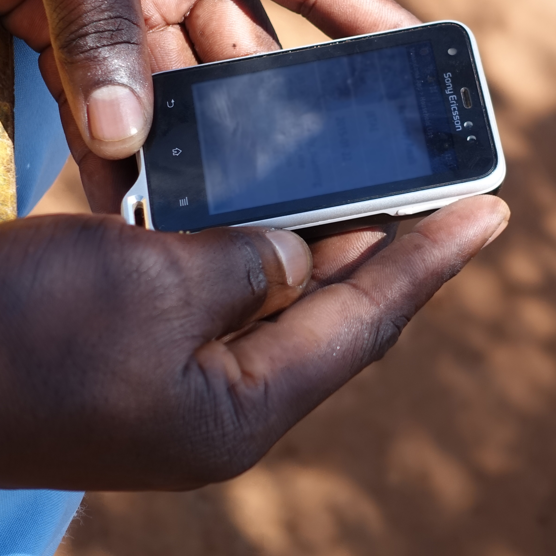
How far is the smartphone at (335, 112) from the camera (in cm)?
63.4
